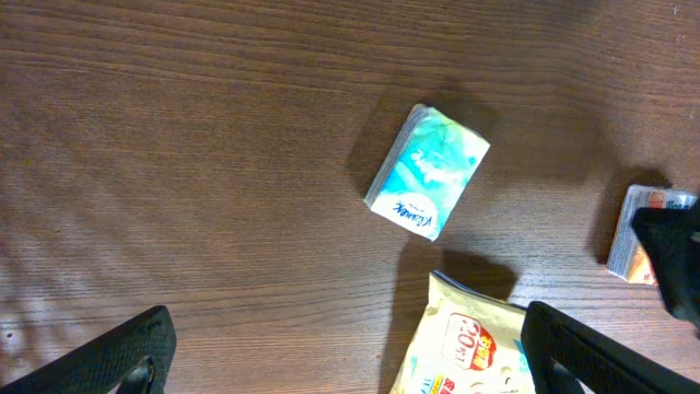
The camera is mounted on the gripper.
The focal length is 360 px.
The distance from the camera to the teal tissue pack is 0.22 meters.
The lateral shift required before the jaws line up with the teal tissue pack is 0.06 meters to the right.
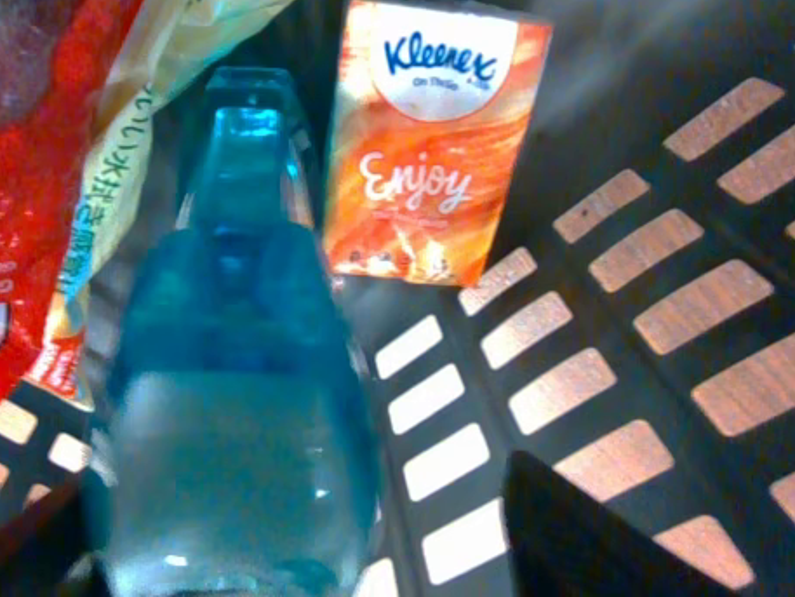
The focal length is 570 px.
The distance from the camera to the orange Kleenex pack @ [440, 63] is 0.14 meters.
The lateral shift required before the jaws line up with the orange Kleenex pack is 0.03 meters to the right.
